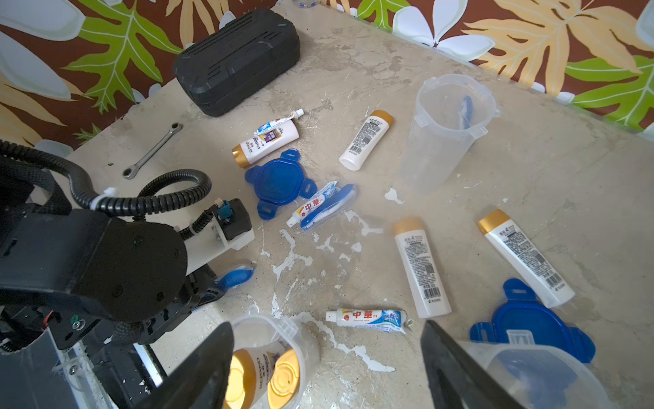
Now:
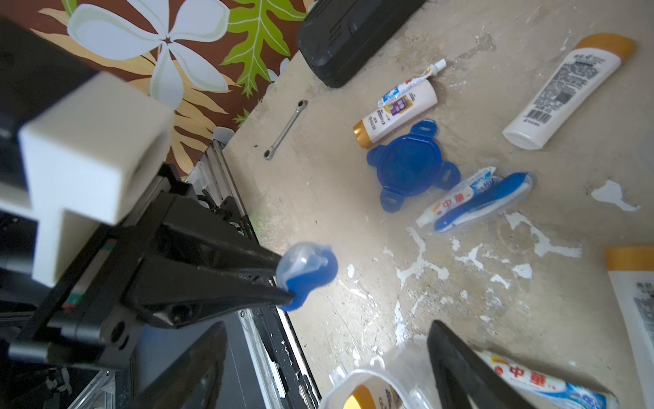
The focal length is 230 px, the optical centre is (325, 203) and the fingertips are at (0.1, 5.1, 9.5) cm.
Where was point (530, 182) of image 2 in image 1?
[355, 190]
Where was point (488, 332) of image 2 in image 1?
[340, 295]
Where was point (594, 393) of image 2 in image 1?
[395, 311]
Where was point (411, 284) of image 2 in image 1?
[285, 275]
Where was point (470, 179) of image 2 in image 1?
[322, 189]
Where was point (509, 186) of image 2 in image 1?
[344, 192]
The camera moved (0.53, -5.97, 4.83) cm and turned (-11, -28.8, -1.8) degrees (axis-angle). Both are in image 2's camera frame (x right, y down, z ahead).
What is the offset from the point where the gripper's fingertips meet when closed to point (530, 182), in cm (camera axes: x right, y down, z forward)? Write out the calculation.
Same point in image 1: (355, 190)
Lens distortion: small
Corrected for the turn = (355, 190) rotated by (11, 28.8, 1.8) degrees = (499, 138)
Shift in y = 138 - 182 = -44 px
Pixels from centre = 138 - 203 = -65 px
Depth = (focal length * move down - pixels from centre * move ahead) / shift = (230 * (-5.97) - (-65) * 4.83) / (-44) = (-1373.1 - (-313.95)) / (-44) = -1059.15 / (-44) = 24.1 cm
Right of the camera ~ 21.6 cm
Down from the camera ~ -2.1 cm
From the fingertips = (right, down, depth) - fingertips = (21.6, -2.1, 24.1) - (0.1, 5.1, 9.5) = (21.5, -7.2, 14.6) cm
Between the fingers? no
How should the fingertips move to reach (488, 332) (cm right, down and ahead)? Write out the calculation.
Same point in image 1: (340, 295)
Lens distortion: small
Corrected for the turn = (340, 295) rotated by (11, 28.8, 1.8) degrees = (464, 260)
Shift in y = 260 - 332 = -72 px
Pixels from centre = 260 - 203 = 57 px
Depth = (focal length * move down - pixels from centre * move ahead) / shift = (230 * (-5.97) - 57 * 4.83) / (-72) = (-1373.1 - 275.31) / (-72) = -1648.41 / (-72) = 22.9 cm
Right of the camera ~ 16.4 cm
Down from the camera ~ 12.0 cm
From the fingertips = (right, down, depth) - fingertips = (16.4, 12.0, 22.9) - (0.1, 5.1, 9.5) = (16.3, 6.9, 13.4) cm
Between the fingers? no
